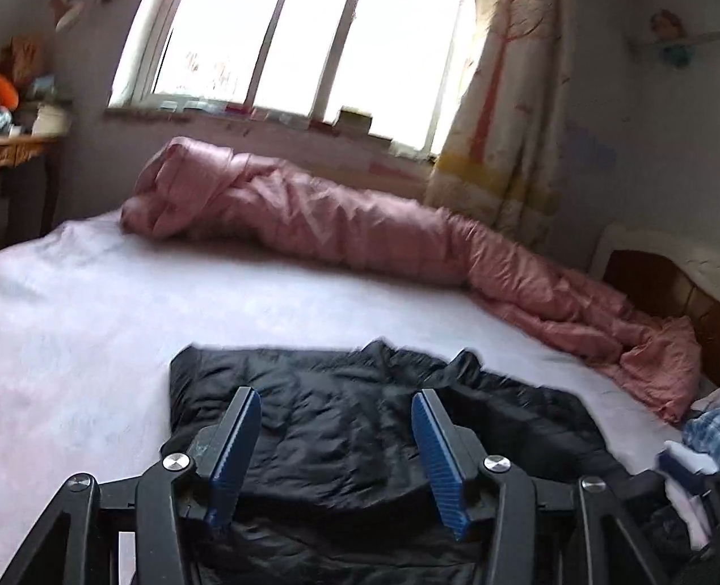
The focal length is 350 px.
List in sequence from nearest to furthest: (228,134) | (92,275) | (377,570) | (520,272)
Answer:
1. (377,570)
2. (92,275)
3. (520,272)
4. (228,134)

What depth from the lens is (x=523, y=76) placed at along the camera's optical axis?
94.9cm

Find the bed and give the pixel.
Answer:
(23, 352)

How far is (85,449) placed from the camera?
0.632 ft

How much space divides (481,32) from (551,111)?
0.391 m

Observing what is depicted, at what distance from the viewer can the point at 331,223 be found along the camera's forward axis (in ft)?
2.851

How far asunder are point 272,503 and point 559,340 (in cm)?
83.4

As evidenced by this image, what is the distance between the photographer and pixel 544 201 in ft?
3.776

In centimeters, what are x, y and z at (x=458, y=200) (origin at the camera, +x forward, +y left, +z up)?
(114.2, -34.2, 31.6)

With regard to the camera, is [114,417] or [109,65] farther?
[109,65]

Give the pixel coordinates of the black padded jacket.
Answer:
(364,437)

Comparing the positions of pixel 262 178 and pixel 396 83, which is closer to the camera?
pixel 262 178

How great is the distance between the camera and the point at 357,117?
3.703ft

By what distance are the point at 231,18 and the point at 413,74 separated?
783 mm

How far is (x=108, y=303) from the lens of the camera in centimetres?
40.3

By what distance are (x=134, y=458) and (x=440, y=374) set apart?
1.252 feet

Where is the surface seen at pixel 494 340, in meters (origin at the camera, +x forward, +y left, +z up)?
(0.729, -0.299, -0.103)

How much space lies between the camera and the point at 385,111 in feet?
4.132

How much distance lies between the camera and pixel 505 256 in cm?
94.6
